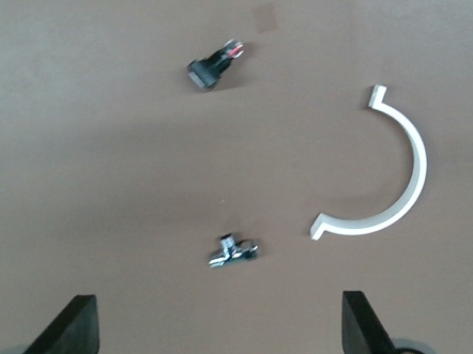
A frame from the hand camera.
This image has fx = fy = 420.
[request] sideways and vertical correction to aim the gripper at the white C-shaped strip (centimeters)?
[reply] Go 21 cm right and 0 cm up.
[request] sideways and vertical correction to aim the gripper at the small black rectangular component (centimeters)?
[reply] Go 3 cm left and 12 cm up.
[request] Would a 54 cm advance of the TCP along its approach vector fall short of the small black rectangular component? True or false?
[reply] False.
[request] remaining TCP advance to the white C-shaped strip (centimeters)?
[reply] Something like 31 cm.
